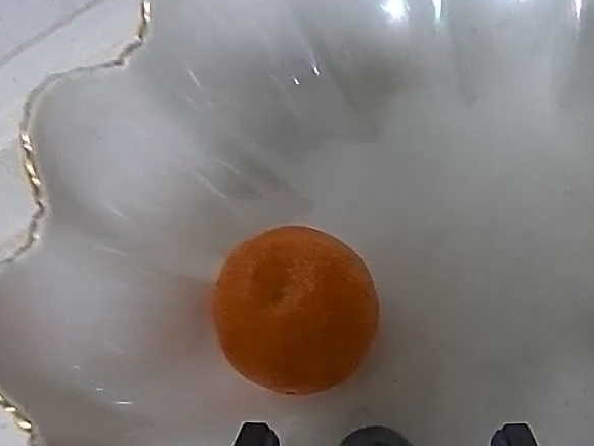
When adding a border on one side to centre the scalloped white bowl seen at (x=468, y=82), which side gets the border, right or left? Answer: right
Would someone who claims the scalloped white bowl seen at (x=468, y=82) lies right of the image centre be mistaken? Answer: no
